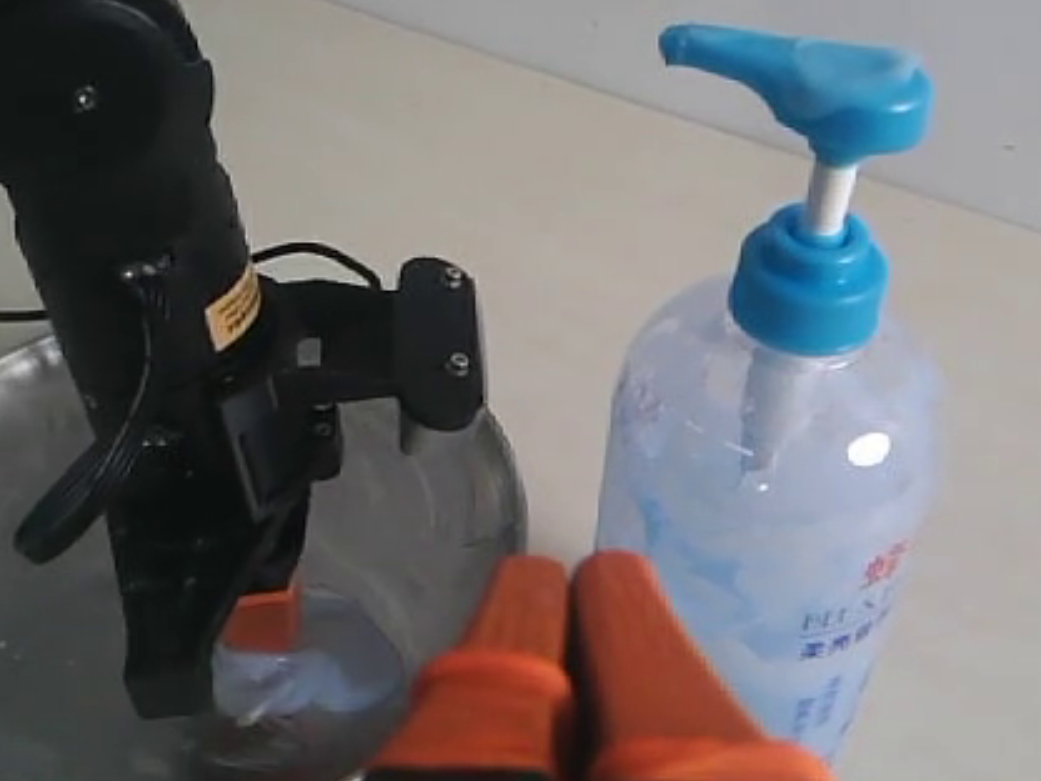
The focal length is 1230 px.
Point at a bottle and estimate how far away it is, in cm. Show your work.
Pixel: (771, 441)
Opposite edges: (622, 373), (935, 414)
Apparent size = sqrt((935 - 622)^2 + (414 - 373)^2) = 316 px
Actual size: about 8.0 cm
Distance from the camera = focal length * actual size / apparent size = 1230 * 8.0 / 316 = 31.1 cm
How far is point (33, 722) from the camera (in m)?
0.42
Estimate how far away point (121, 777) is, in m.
0.41
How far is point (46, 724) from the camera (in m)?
0.42
